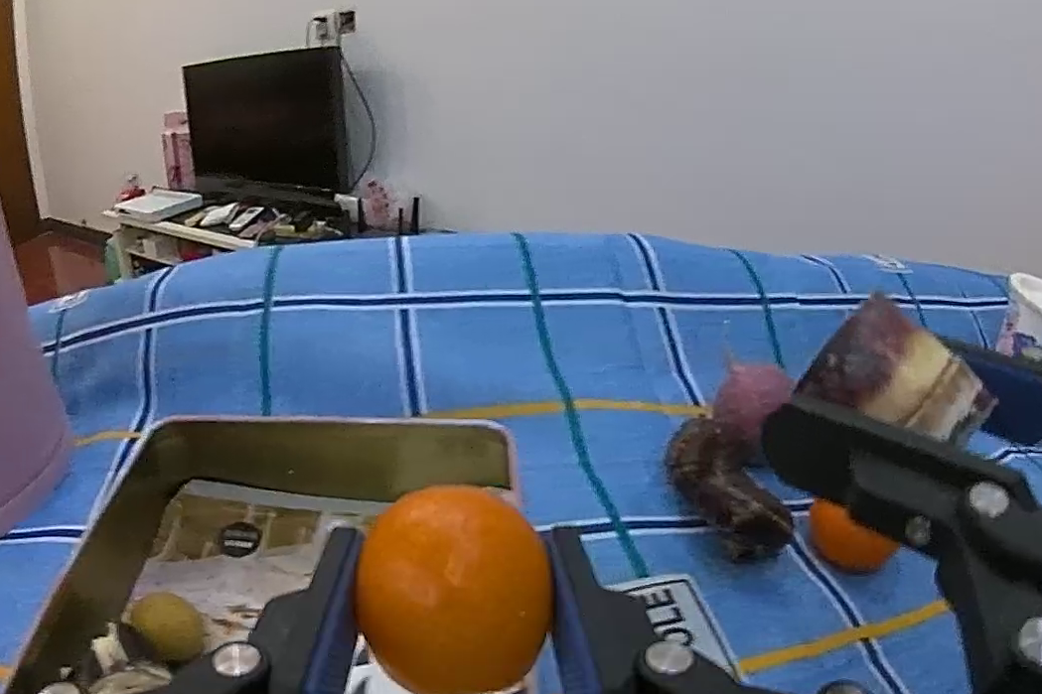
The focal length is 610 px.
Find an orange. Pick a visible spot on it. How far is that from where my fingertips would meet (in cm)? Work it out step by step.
Where the fingertips would meet: at (454, 549), depth ≈ 13.1 cm
Orange: at (451, 579), depth ≈ 9.5 cm
Ahead = object depth - fingertip depth = 9.5 - 13.1 = -3.6 cm
Right of the fingertips ≈ 0.0 cm
Down from the fingertips ≈ -0.4 cm
Straight-line distance = √(ahead² + right² + down²) = √((-3.6)² + 0.0² + (-0.4)²) = 3.6 cm
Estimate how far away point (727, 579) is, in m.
0.219
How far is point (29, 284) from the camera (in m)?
2.700
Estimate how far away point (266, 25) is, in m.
1.705
